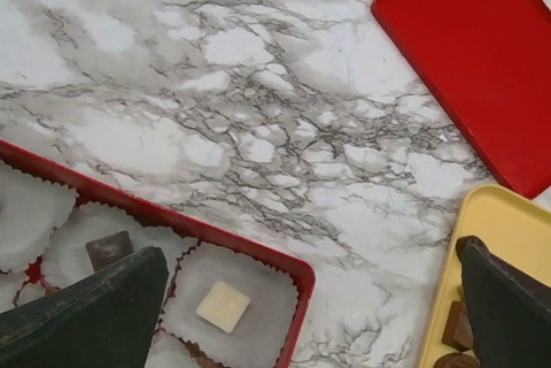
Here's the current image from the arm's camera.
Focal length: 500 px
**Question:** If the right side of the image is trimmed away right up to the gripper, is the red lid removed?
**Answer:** yes

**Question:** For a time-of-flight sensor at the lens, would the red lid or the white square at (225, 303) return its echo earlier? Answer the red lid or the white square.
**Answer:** the white square

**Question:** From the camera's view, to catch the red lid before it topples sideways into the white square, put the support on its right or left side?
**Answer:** left

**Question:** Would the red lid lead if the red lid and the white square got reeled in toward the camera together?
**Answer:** no

